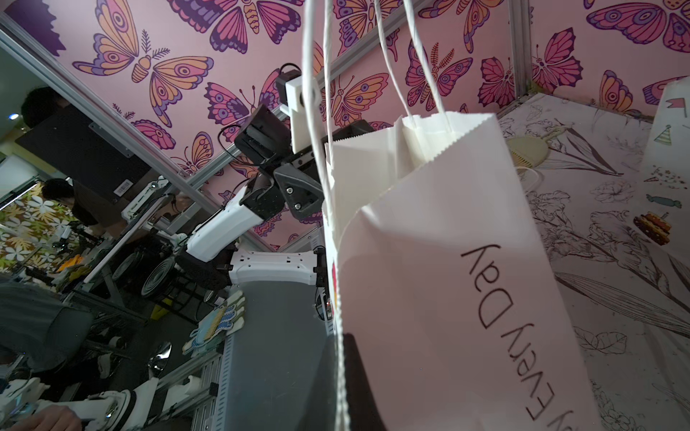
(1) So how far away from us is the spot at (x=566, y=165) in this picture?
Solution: 55.7 centimeters
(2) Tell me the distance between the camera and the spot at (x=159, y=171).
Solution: 66.4 centimeters
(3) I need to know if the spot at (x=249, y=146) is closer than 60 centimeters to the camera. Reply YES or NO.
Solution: YES
